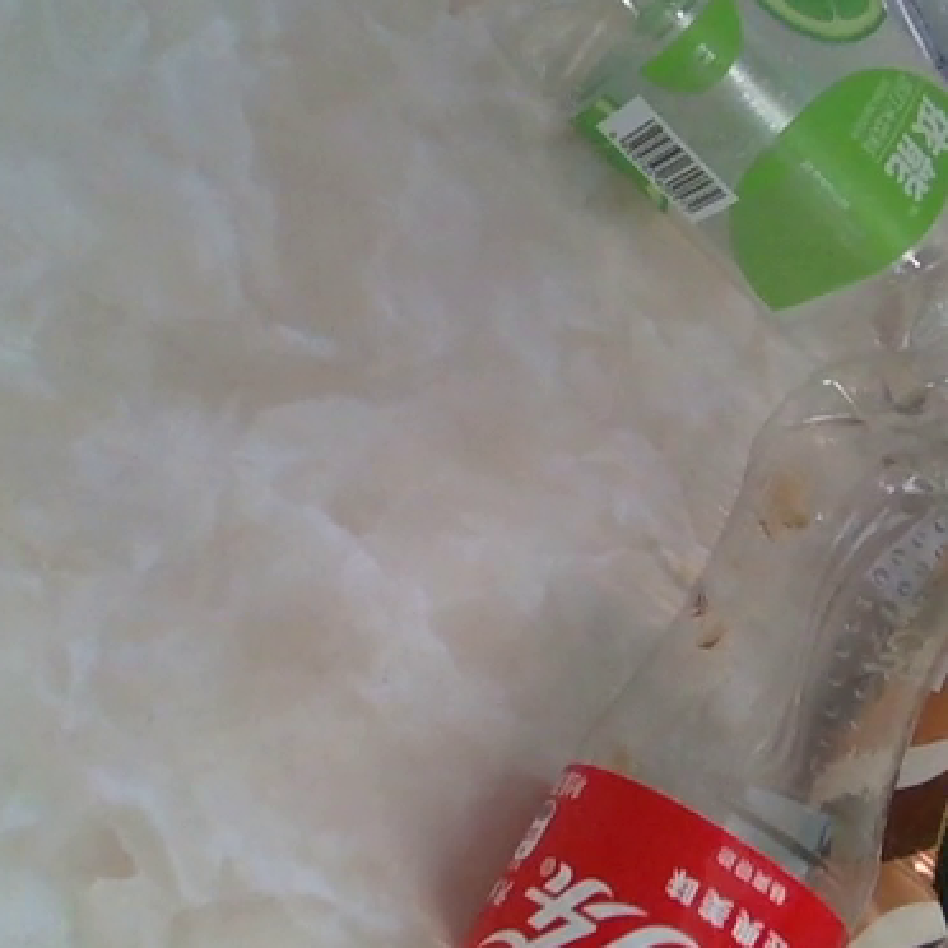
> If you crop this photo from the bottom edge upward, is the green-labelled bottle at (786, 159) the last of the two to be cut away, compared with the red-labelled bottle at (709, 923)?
Yes
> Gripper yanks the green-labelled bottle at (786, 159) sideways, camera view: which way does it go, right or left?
Left
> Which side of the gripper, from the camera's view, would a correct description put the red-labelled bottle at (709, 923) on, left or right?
Right
